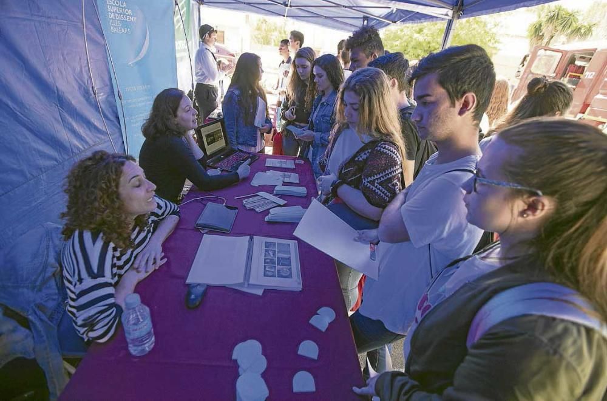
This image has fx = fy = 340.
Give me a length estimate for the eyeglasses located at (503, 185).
0.15 m
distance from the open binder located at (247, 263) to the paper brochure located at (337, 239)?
0.34 m
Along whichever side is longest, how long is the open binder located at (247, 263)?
0.38 m
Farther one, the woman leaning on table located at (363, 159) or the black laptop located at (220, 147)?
the black laptop
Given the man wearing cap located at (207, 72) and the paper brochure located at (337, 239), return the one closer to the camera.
the paper brochure
